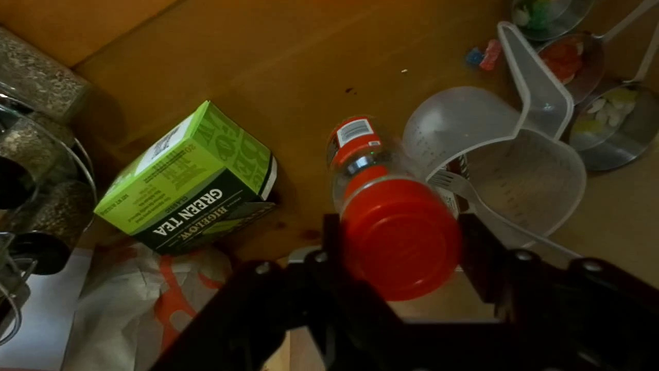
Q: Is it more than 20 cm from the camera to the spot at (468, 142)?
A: yes
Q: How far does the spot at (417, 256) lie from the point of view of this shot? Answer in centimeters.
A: 14.9 cm
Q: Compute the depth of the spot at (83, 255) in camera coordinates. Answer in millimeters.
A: 456 mm
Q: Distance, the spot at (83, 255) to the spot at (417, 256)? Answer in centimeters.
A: 45.7 cm
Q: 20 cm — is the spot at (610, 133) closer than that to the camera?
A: no
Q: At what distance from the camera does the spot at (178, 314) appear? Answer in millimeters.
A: 371 mm
